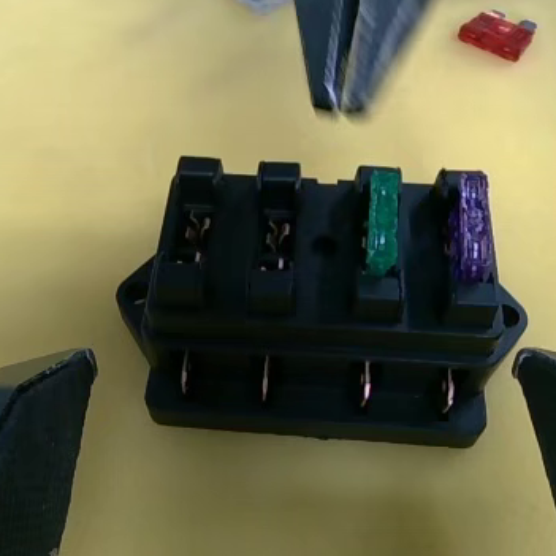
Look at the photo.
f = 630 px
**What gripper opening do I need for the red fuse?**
The red fuse is approximately 1.7 centimetres in width.

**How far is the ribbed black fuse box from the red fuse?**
Taking depth into account, the ribbed black fuse box and the red fuse are 11.5 centimetres apart.

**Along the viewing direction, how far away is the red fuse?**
By my estimate, the red fuse is 17.0 centimetres from the camera.

